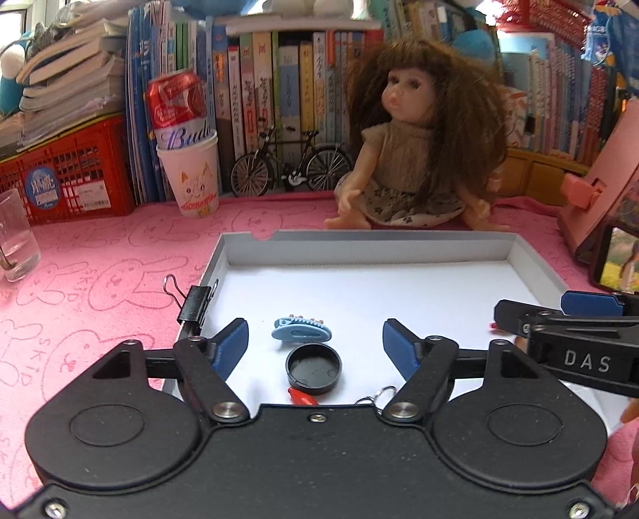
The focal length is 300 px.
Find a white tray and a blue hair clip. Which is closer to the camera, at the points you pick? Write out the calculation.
White tray: pixel (372, 256), depth ≈ 27.2 cm
Blue hair clip: pixel (302, 329), depth ≈ 19.0 cm
Compare the depths: 19.0 < 27.2
Closer to the camera: blue hair clip
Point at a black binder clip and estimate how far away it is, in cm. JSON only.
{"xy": [195, 304], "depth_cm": 18.1}
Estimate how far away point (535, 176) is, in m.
0.395
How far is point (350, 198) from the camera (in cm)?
29.9
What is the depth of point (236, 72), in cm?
34.0
